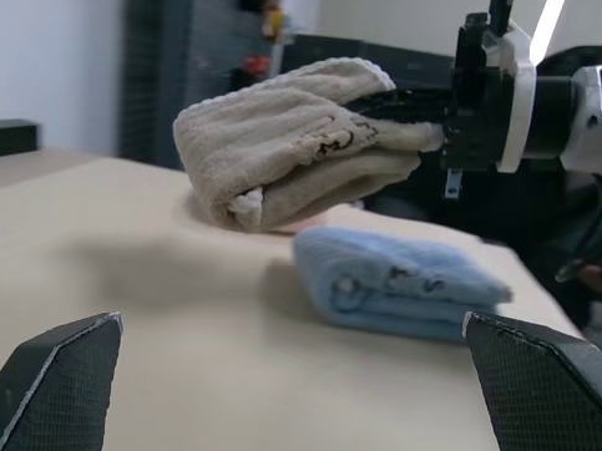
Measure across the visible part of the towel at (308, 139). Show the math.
True span ≈ 10.4 cm
Opposite edges: (286, 73), (332, 206)
Span in pixels = √((332 - 286)² + (206 - 73)²) = 141 px
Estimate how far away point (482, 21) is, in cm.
28.5
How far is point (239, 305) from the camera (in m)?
0.35
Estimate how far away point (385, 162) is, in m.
0.33
